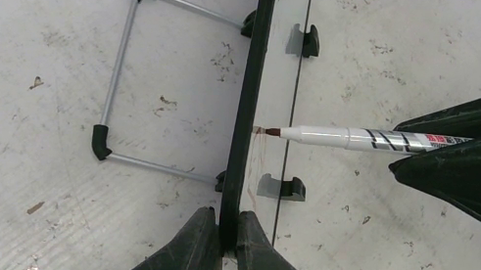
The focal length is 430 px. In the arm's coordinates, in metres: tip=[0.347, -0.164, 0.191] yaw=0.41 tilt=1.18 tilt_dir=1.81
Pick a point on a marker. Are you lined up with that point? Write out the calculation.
Marker: at (350, 138)
Going straight down, the gripper lands at: (144, 251)
Offset right in the picture ≈ 0.054 m
Offset up in the picture ≈ 0.037 m
Picture right, in the arm's axes = (cos(yaw), sin(yaw)) = (cos(0.41), sin(0.41)) = (0.917, 0.399)
Picture up, in the arm's axes = (-sin(yaw), cos(yaw)) = (-0.399, 0.917)
Move = offset right × picture right + offset up × picture up = 0.054 × (0.917, 0.399) + 0.037 × (-0.399, 0.917) = (0.035, 0.055) m
Goal = tip + move = (0.347, -0.164) + (0.035, 0.055) = (0.382, -0.109) m
Length of the move = √(0.035² + 0.055²) = 0.065 m
Lined up (within 0.02 m)? 0.065 ≥ 0.02, so no
